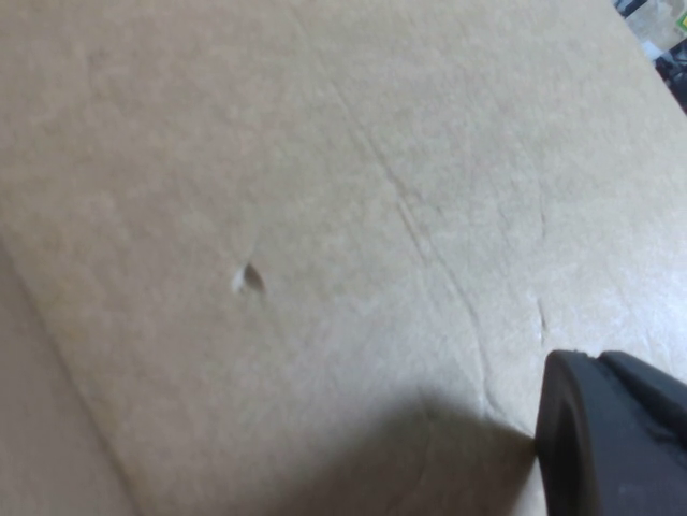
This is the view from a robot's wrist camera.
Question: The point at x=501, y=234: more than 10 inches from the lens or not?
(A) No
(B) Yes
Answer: (A)

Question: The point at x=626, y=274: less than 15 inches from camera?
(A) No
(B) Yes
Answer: (B)

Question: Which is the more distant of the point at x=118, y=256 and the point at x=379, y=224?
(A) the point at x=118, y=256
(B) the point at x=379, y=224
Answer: (B)

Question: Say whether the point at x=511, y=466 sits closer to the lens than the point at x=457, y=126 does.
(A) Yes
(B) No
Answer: (A)

